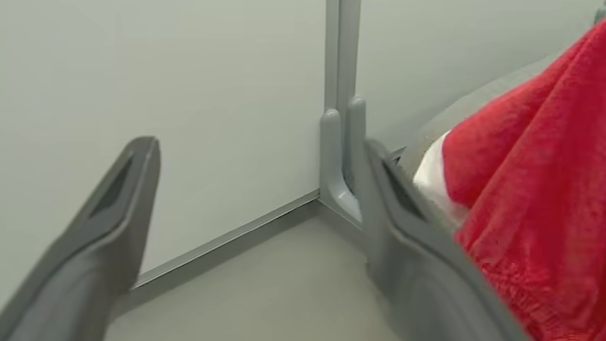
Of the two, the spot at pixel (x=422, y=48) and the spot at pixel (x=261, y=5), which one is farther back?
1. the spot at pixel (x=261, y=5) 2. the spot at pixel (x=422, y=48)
2. the spot at pixel (x=422, y=48)
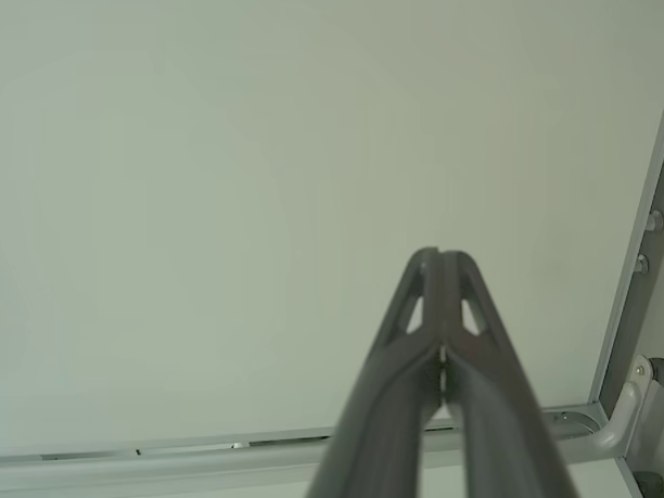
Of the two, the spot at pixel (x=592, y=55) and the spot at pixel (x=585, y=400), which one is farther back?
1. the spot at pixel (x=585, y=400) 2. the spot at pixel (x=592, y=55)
1. the spot at pixel (x=585, y=400)
